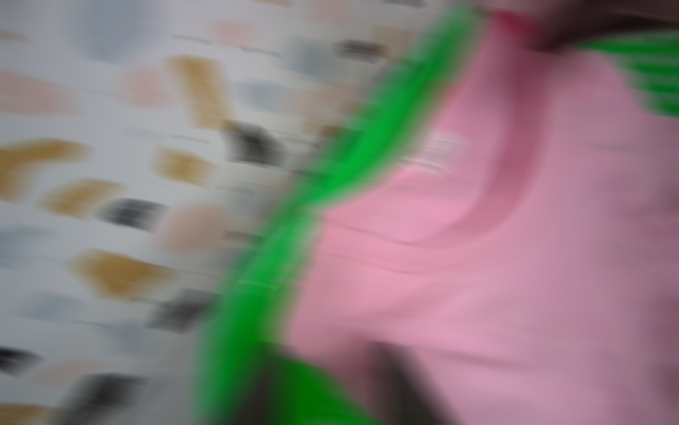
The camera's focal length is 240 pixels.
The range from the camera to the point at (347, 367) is 10 cm.
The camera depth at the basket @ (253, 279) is 13 cm.
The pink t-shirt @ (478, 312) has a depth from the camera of 11 cm.
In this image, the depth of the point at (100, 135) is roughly 15 cm.
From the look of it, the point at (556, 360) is 10 cm from the camera.
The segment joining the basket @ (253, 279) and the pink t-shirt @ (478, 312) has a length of 11 cm.
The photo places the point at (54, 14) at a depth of 12 cm.
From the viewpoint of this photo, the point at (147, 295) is 21 cm away.
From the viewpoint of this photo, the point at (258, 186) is 26 cm away.
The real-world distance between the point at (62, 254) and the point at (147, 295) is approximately 7 cm.
